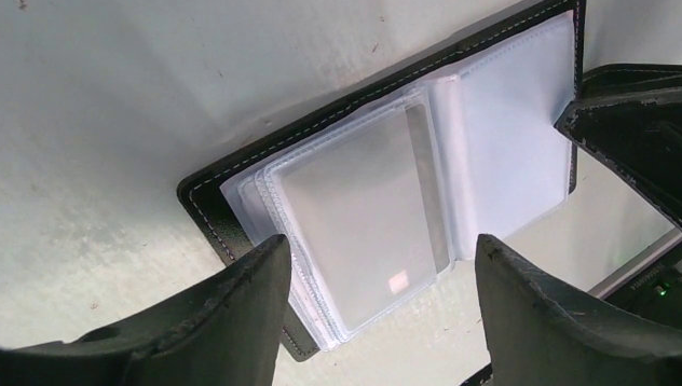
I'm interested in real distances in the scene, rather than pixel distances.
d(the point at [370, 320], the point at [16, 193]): 0.131 m
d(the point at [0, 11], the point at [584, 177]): 0.239 m
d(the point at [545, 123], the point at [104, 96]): 0.156 m
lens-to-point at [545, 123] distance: 0.184 m
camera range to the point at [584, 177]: 0.232 m
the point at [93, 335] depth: 0.078 m
